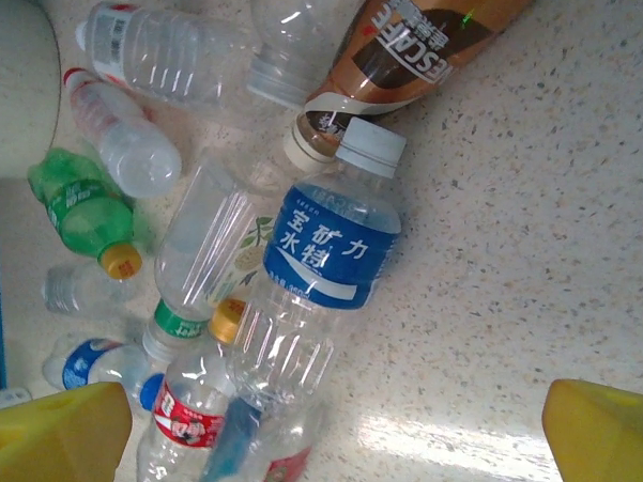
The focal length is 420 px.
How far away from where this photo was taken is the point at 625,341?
173 millimetres

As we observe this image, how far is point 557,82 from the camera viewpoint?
0.188 metres

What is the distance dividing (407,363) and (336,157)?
0.398 feet

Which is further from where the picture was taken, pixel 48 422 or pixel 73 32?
pixel 73 32

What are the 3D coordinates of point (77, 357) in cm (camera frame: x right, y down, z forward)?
(-21.6, 10.3, 37.0)

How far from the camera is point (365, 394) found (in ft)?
0.827

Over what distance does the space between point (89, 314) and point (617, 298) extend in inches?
16.51

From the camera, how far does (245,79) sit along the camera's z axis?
10.02 inches

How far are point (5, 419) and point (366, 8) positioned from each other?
0.189 metres

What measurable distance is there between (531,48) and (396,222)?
10.3 centimetres

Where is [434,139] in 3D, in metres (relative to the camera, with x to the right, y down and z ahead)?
(0.061, -0.054, 0.223)

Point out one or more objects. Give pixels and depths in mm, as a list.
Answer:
- blue-labelled bottle (330, 255): 194 mm
- green bottle (83, 213): 360 mm
- brown Nescafe bottle (413, 47): 178 mm

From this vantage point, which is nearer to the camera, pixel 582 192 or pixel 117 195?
pixel 582 192

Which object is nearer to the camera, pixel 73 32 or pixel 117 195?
pixel 117 195

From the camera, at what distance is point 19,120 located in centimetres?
46.7

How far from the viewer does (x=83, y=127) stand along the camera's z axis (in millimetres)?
341

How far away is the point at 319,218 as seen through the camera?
19.2 centimetres

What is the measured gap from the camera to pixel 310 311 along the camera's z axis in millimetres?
206
